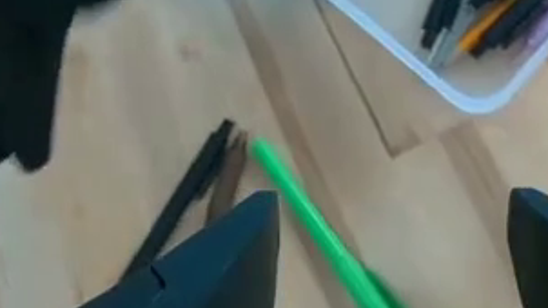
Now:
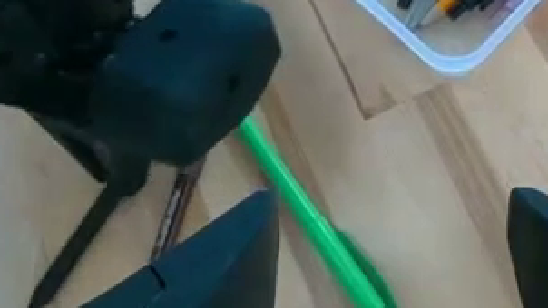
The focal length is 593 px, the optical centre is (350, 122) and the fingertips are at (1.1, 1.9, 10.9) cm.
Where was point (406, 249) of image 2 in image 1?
[434, 286]
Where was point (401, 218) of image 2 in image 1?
[429, 254]
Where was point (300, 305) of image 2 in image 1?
out of view
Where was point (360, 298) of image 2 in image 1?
out of view
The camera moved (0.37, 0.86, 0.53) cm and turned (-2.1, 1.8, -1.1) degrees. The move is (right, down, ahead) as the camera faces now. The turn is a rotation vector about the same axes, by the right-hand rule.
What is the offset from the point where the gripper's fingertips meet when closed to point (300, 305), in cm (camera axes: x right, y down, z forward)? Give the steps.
Match in image 1: out of view, so can't triangulate
Depth: about 26.7 cm
Right of the camera = (x - centre x) * depth / focal length = (300 - 350) * 26.7 / 593 = -2.3 cm
Down from the camera = (y - centre y) * depth / focal length = (305 - 122) * 26.7 / 593 = 8.2 cm
From the fingertips = (right, down, depth) - fingertips = (-2.3, 8.2, 26.7) - (1.1, 1.9, 10.9) = (-3.4, 6.3, 15.8) cm
Would closing now pinch that exact spot? no
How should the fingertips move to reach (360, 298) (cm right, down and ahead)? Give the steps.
Match in image 1: out of view, so can't triangulate
Depth: about 25.4 cm
Right of the camera = (x - centre x) * depth / focal length = (360 - 350) * 25.4 / 593 = 0.4 cm
Down from the camera = (y - centre y) * depth / focal length = (298 - 122) * 25.4 / 593 = 7.5 cm
From the fingertips = (right, down, depth) - fingertips = (0.4, 7.5, 25.4) - (1.1, 1.9, 10.9) = (-0.7, 5.6, 14.5) cm
Would closing now pinch that exact spot? no
